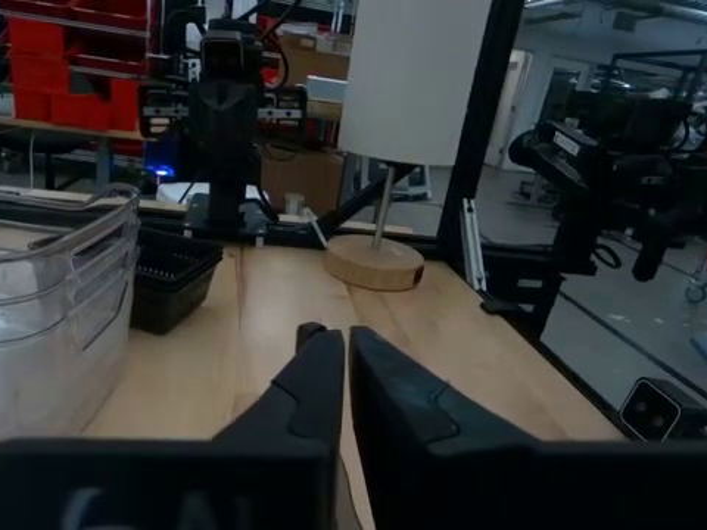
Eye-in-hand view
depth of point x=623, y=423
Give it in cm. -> About 43.7 centimeters
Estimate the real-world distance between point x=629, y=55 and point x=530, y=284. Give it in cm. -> About 481.5 centimeters
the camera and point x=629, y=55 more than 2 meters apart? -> Yes
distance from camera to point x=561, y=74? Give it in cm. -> About 479.5 centimeters
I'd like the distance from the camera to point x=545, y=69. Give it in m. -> About 4.808 meters
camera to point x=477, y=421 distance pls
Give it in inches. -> About 2.6 inches
